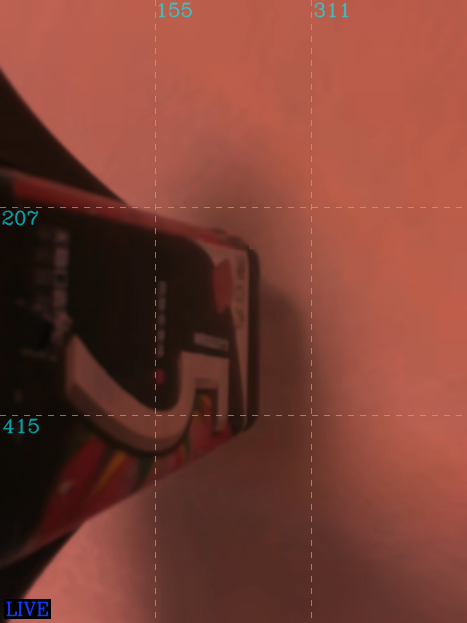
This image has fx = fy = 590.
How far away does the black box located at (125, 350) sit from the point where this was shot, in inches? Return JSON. {"estimate_in": 3.3}
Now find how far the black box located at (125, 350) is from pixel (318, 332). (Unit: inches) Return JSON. {"estimate_in": 1.9}
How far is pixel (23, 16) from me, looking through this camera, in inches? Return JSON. {"estimate_in": 5.7}
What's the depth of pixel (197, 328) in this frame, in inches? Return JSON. {"estimate_in": 3.9}
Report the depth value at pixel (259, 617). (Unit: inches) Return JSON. {"estimate_in": 4.7}
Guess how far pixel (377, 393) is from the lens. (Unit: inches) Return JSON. {"estimate_in": 4.7}
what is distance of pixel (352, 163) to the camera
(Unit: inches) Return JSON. {"estimate_in": 4.9}
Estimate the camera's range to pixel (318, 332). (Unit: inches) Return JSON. {"estimate_in": 4.7}
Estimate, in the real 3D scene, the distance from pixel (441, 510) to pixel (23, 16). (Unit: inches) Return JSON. {"estimate_in": 5.8}
